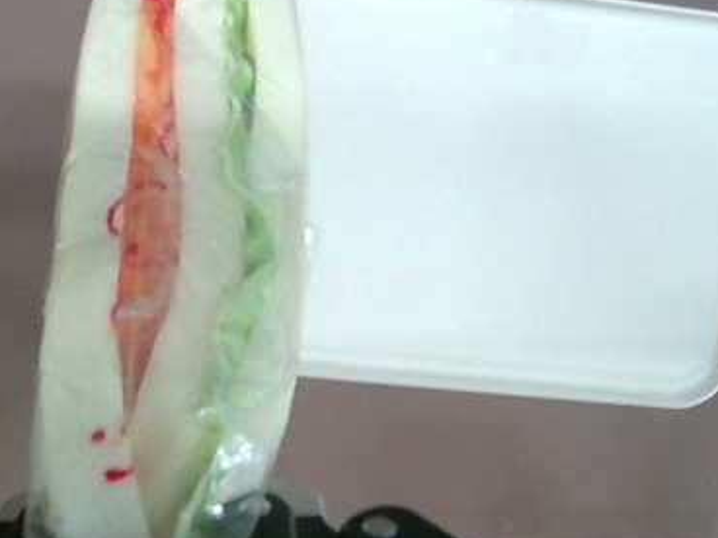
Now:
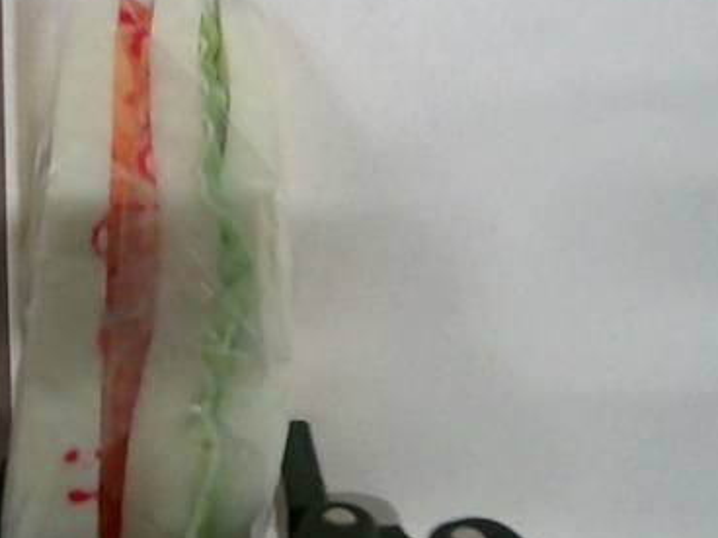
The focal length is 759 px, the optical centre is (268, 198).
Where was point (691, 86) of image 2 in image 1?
[496, 86]
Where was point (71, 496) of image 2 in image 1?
moved
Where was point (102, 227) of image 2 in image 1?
moved
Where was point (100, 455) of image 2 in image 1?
moved
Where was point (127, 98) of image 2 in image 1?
moved
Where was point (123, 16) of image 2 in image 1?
moved
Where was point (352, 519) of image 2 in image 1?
on the gripper
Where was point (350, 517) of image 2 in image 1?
on the gripper
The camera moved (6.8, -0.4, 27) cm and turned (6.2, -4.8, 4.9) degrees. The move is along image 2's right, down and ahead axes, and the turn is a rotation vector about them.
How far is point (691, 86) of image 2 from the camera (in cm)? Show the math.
Same point in image 1: (496, 86)
Lens distortion: small
Without the rotation = (496, 86) rotated by (-6.2, 4.8, -4.9) degrees = (557, 145)
Shift in x = 557 - 691 = -134 px
Pixels from centre = 557 - 268 = 289 px
Depth = (focal length * move right - pixels from centre * move ahead) / shift = (759 * 6.8 - 289 * 27) / (-134) = (5161.2 - 7803) / (-134) = -2641.8 / (-134) = 19.7 cm
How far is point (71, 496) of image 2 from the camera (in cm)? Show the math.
Same point in image 1: it moved, so can't triangulate
Depth by eye: about 11.4 cm
